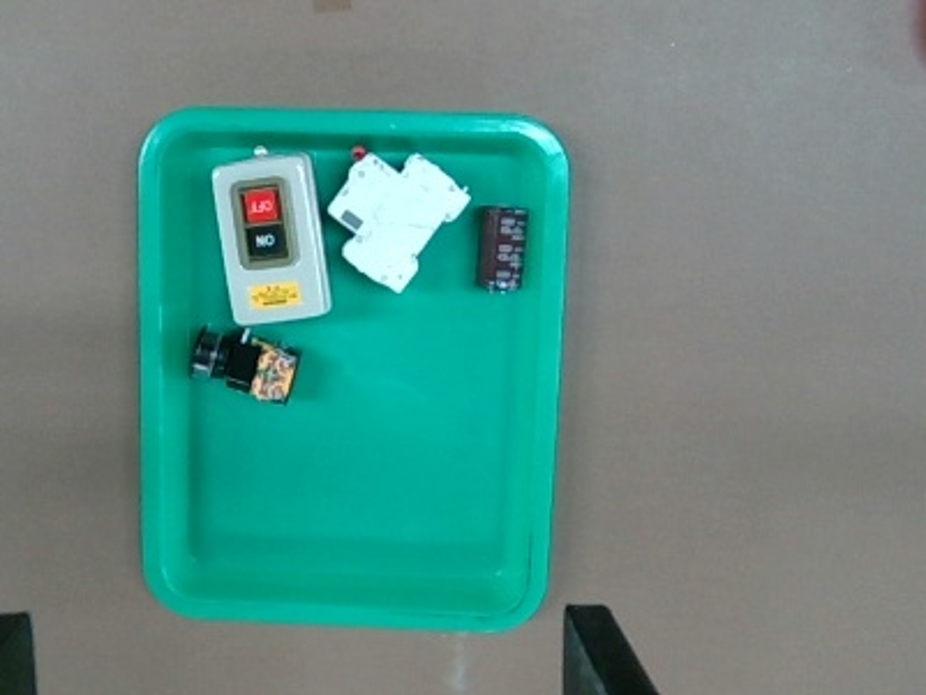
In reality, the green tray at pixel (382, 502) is 26.3 centimetres wide.
